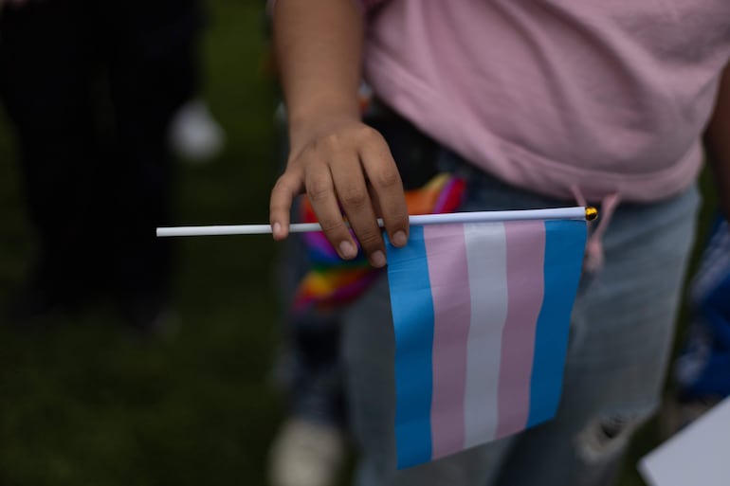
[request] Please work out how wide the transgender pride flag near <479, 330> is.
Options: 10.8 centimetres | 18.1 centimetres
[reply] 18.1 centimetres
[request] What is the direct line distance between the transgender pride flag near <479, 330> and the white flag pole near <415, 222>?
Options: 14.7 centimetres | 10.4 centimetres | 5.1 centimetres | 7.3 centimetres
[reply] 10.4 centimetres
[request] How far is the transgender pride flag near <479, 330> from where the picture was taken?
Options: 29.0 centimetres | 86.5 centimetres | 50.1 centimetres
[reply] 86.5 centimetres
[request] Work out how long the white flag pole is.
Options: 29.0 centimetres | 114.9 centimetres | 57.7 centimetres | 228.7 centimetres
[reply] 29.0 centimetres
